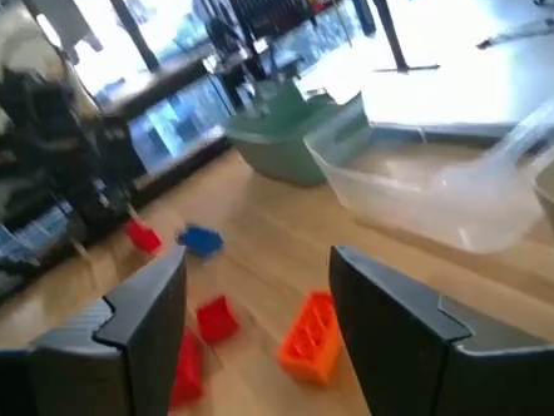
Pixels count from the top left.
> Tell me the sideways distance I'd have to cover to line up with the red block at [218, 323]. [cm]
left: 1.6 centimetres
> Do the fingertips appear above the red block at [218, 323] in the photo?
yep
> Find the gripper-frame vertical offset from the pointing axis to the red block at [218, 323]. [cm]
down: 17.2 centimetres
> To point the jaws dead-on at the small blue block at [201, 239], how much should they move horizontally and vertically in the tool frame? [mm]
left: 39 millimetres and down: 170 millimetres
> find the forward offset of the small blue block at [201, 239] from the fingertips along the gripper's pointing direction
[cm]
34.2 centimetres
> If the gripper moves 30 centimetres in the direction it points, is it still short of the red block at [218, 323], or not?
nope
